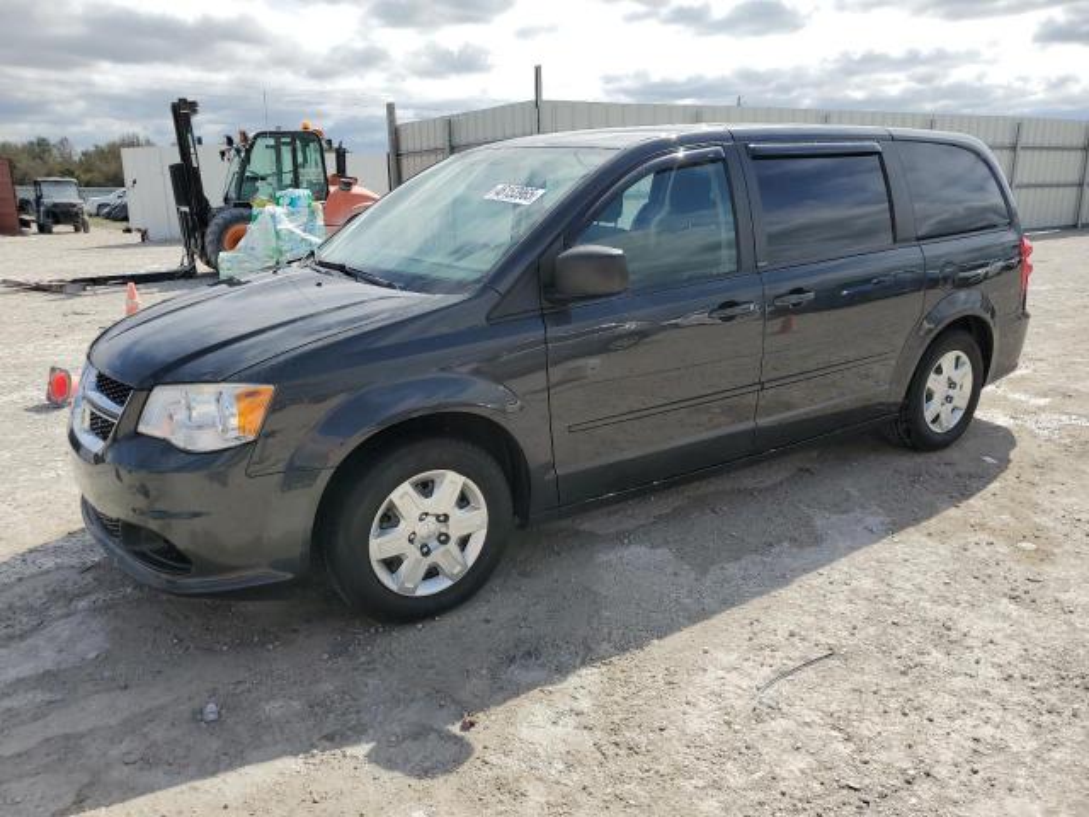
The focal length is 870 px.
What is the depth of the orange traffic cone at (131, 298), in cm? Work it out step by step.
Edge pixels: (132, 282), (132, 314)
True span ≈ 28.8 cm
Span in the image = 314 − 282 = 32 px
Depth = focal length × true span ÷ span in the image = 870 × 28.8 ÷ 32 = 783.0 cm
